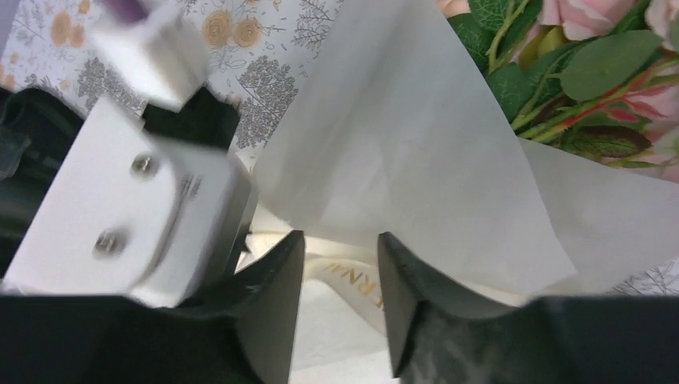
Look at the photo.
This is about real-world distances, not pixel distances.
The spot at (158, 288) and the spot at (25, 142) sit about 3.8 inches from each other.
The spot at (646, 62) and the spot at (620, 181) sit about 2.2 inches from each other.
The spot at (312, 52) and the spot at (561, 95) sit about 8.1 inches from each other.
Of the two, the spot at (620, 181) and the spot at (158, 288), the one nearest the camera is the spot at (158, 288).
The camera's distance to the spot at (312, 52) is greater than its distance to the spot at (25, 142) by 7.2 inches.
